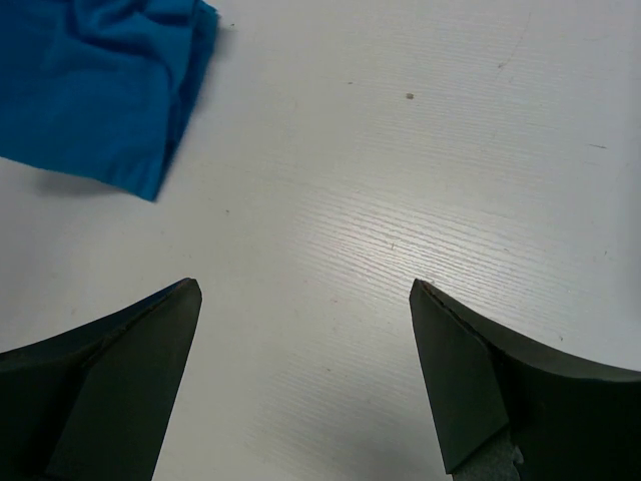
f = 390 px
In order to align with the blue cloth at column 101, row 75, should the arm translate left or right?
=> left
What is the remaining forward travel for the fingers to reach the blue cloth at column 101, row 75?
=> 249 millimeters
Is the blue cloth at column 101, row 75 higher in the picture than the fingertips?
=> yes
